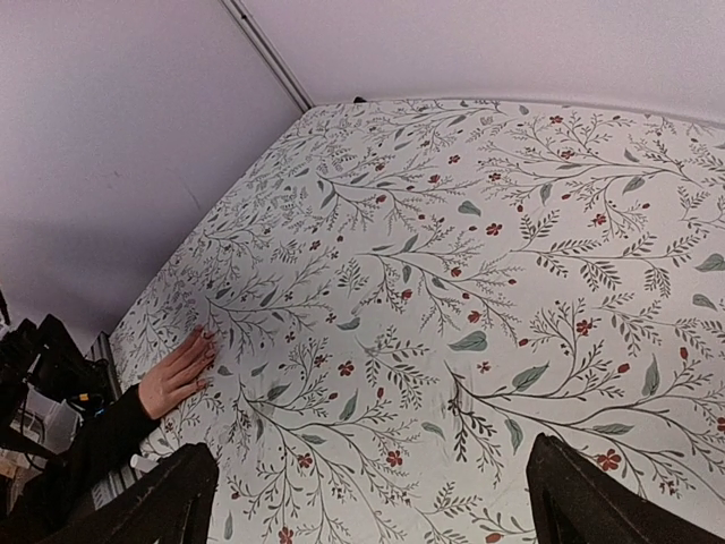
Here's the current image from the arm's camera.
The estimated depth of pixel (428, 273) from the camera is 38.0 centimeters.
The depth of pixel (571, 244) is 31.5 centimeters.
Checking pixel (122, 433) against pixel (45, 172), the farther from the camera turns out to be pixel (45, 172).
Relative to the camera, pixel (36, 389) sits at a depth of 44.5 centimeters.
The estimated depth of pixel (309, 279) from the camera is 46.7 centimeters.
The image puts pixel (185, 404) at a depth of 44.3 centimeters.
